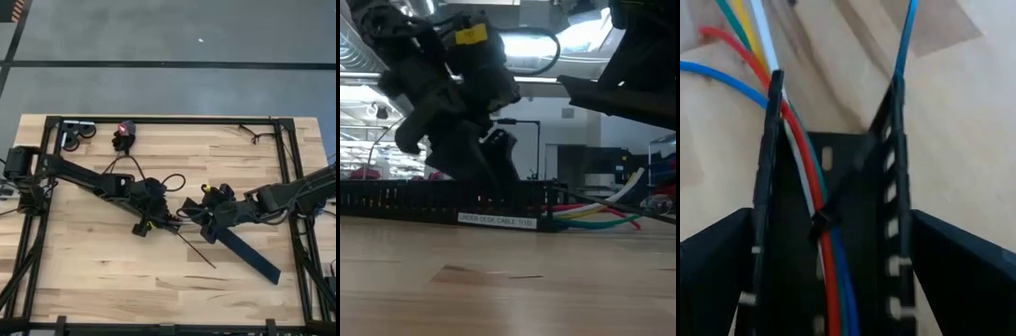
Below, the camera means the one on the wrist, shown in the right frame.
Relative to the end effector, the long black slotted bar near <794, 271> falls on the left.
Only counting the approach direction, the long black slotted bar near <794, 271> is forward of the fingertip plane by 1cm.
